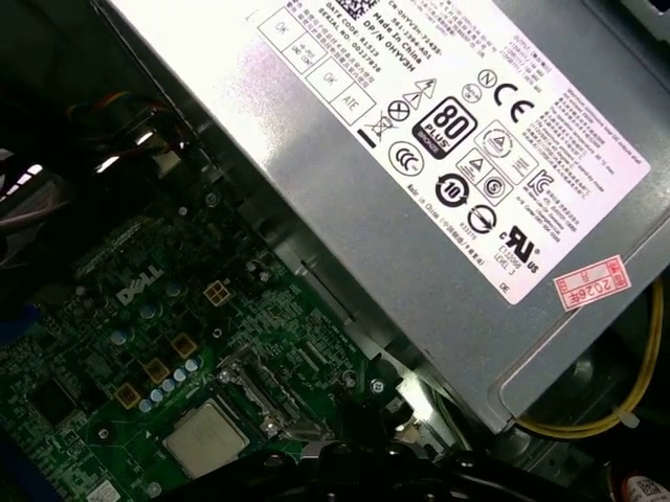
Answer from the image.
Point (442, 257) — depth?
about 8.2 cm
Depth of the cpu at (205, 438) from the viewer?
about 20.5 cm
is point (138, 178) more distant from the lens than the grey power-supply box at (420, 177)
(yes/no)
yes
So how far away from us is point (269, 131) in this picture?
about 8.3 cm
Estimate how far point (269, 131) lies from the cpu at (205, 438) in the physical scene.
about 17.6 cm
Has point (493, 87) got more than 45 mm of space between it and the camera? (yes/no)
yes
